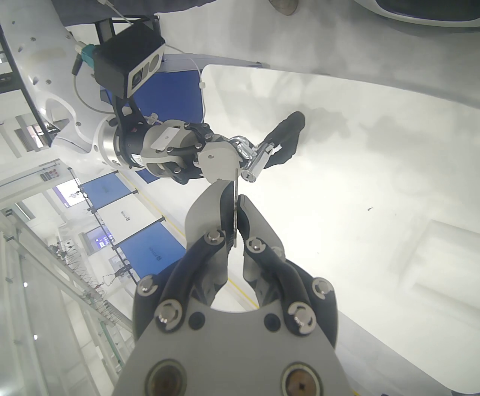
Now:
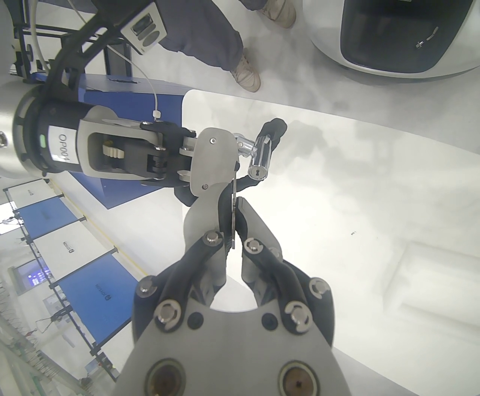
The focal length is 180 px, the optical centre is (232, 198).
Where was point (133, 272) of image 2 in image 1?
[179, 238]
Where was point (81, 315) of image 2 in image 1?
[138, 272]
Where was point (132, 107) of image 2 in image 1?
[158, 88]
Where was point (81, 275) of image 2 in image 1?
[137, 239]
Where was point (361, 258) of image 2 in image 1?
[378, 235]
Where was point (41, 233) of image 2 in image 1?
[102, 204]
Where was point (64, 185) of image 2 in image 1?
hidden
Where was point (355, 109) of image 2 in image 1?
[402, 66]
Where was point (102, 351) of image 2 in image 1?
hidden
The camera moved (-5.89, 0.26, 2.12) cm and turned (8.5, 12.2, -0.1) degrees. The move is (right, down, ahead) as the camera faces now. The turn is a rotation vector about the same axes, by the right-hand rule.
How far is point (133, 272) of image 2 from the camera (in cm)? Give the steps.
Match in image 1: (179, 238)
Lens distortion: small
Without the rotation = (179, 238) rotated by (-8.5, -12.2, 0.1) degrees = (130, 273)
Shift in x = 130 - 133 = -3 px, too small to triangulate
Depth ≈ 329.3 cm
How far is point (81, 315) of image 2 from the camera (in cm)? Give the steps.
Match in image 1: (138, 272)
Lens distortion: too large to triangulate
Depth ≈ 249.8 cm
